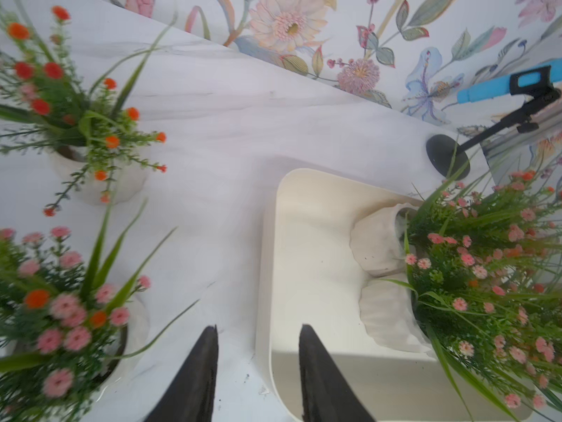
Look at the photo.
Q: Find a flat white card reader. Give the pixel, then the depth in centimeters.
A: There isn't a flat white card reader in this view.
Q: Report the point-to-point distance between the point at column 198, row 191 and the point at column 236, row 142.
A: Around 10.6 centimeters.
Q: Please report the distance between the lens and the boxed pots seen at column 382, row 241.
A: Around 33.8 centimeters.
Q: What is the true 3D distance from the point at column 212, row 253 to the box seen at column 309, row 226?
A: Around 15.4 centimeters.
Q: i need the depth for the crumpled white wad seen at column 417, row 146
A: I don't see a crumpled white wad.
